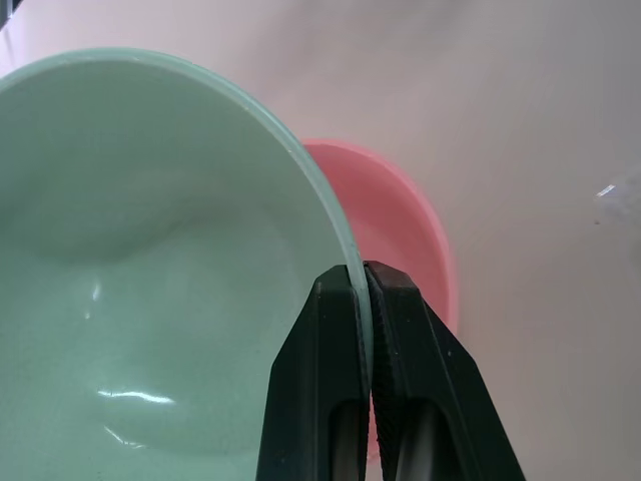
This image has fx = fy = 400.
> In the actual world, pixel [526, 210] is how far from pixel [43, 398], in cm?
19.5 cm
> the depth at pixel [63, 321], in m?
0.132 m
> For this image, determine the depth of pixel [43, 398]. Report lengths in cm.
12.9 cm
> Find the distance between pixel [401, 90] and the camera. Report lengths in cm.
20.3 cm
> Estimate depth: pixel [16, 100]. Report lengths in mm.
95 mm
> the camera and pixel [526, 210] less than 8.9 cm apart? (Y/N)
N
